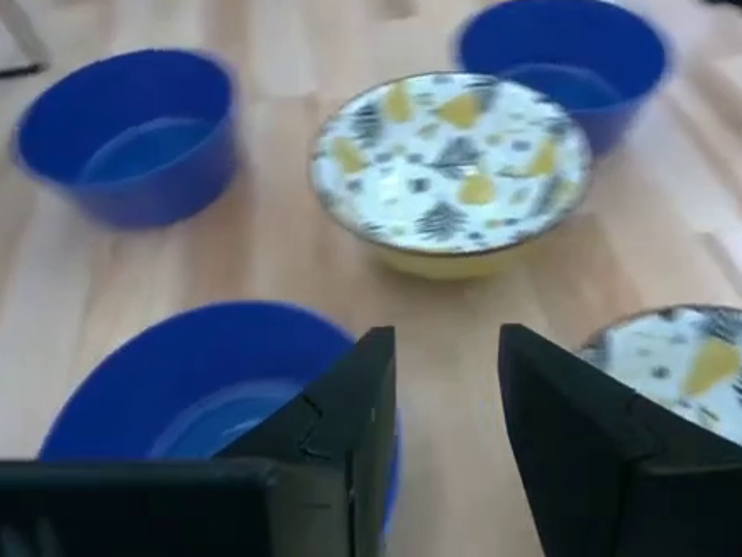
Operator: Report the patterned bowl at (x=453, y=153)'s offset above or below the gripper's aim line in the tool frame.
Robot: Shift 0.7 centimeters up to line up.
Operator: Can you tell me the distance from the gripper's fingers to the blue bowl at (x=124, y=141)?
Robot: Estimated at 32.0 centimeters.
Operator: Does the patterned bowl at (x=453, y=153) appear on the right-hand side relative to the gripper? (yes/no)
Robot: yes
